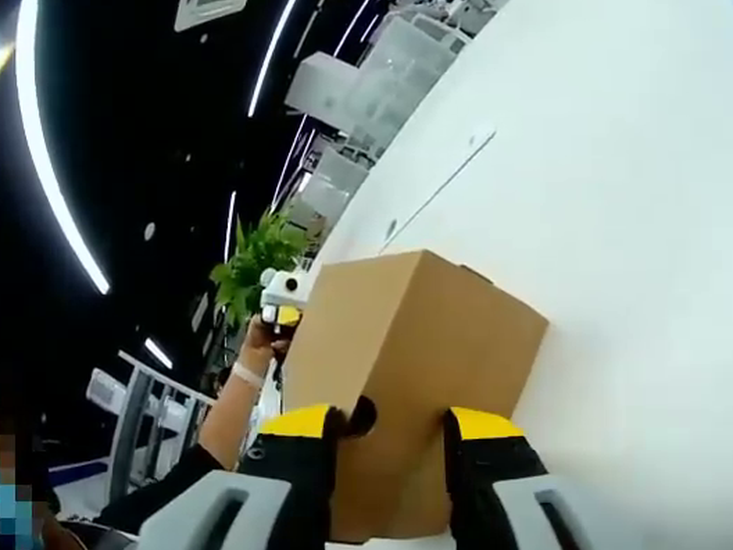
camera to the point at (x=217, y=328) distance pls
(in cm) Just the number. 424.8
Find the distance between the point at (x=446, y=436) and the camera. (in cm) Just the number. 10.1
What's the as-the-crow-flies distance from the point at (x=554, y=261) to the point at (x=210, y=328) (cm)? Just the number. 491.9
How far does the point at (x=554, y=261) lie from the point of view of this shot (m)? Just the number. 0.155
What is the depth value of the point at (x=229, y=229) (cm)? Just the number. 433.6
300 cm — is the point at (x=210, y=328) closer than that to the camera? No.
